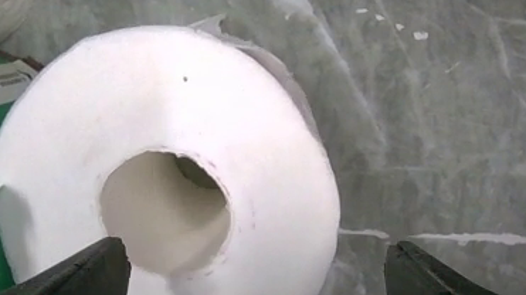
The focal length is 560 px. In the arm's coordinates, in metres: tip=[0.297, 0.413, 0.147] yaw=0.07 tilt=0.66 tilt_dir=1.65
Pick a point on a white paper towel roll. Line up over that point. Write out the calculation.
White paper towel roll: at (227, 229)
Where the gripper would land: (267, 227)
Gap right in the picture ≈ -0.013 m
Gap up in the picture ≈ -0.004 m
Picture right, in the arm's axes = (cos(yaw), sin(yaw)) = (cos(0.07), sin(0.07)) = (0.998, 0.070)
Picture up, in the arm's axes = (-sin(yaw), cos(yaw)) = (-0.070, 0.998)
Move = gap right × picture right + gap up × picture up = -0.013 × (0.998, 0.070) + (-0.004) × (-0.070, 0.998) = (-0.013, -0.005) m
Goal = tip + move = (0.297, 0.413) + (-0.013, -0.005) = (0.284, 0.408) m
Length of the move = √((-0.013)² + (-0.005)²) = 0.014 m
Lined up already (within 0.02 m)? 0.014 < 0.02, so yes
